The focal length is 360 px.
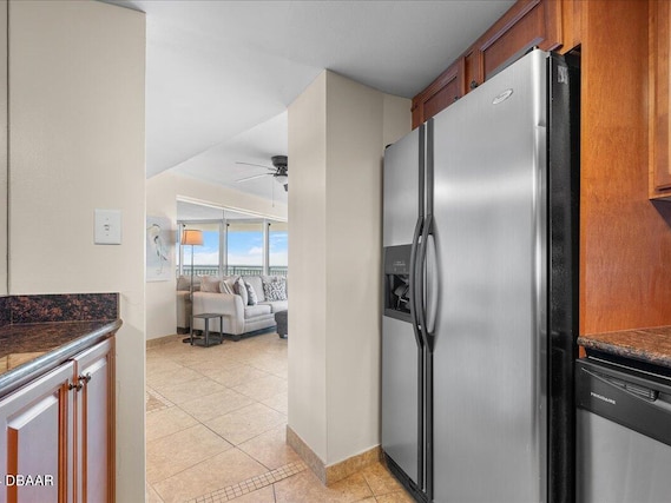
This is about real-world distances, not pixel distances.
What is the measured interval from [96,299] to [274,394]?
7.17ft

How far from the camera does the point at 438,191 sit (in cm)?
160

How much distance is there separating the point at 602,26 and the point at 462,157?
2.00 feet

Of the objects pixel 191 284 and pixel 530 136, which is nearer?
pixel 530 136

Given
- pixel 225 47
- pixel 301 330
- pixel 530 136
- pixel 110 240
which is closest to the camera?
pixel 530 136

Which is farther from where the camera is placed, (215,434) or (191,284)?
(191,284)

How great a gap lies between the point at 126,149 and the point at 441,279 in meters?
1.44

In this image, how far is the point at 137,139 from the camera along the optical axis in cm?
150

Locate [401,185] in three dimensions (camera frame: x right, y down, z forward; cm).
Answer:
(36, -36, 192)

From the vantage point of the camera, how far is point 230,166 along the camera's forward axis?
15.9 ft

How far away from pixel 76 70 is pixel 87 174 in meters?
0.42

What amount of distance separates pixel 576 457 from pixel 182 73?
8.42ft

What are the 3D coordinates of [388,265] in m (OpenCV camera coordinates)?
(0.31, 0.08, 2.05)

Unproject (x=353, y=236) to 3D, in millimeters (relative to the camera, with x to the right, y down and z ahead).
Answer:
(104, -90, 2086)

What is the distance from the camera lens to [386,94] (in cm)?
227

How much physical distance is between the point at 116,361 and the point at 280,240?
22.6 ft

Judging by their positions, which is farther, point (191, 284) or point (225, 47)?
point (191, 284)

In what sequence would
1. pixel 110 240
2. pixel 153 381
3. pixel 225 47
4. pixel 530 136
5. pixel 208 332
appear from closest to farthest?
1. pixel 530 136
2. pixel 110 240
3. pixel 225 47
4. pixel 153 381
5. pixel 208 332

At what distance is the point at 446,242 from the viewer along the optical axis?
1531 millimetres

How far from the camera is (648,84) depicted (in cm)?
134

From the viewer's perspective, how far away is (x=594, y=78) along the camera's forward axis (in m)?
1.22

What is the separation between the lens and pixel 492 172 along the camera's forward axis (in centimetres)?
131

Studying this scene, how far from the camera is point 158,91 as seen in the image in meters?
2.28
